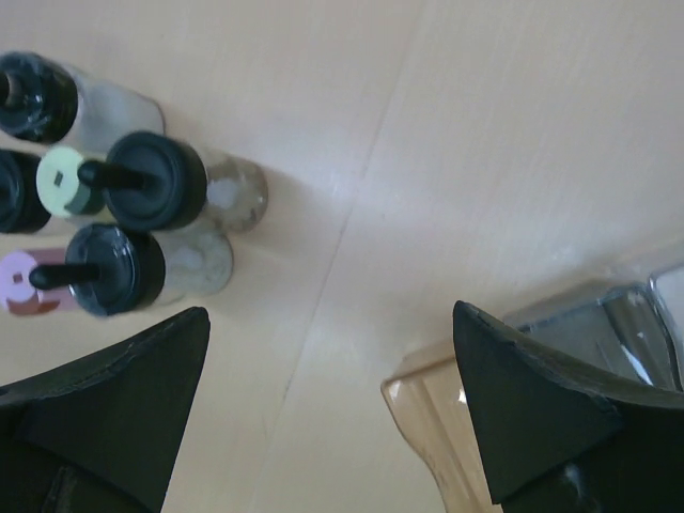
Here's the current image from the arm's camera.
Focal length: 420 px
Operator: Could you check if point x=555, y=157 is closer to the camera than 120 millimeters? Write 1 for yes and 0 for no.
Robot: 0
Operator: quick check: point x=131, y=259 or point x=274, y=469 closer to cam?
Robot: point x=131, y=259
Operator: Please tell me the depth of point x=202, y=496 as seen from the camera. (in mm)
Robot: 388 millimeters
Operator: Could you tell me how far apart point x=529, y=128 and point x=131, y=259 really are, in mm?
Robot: 274 millimeters
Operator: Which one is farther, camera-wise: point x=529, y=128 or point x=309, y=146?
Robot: point x=309, y=146
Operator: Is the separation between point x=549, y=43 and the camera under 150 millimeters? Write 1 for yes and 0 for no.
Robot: 0
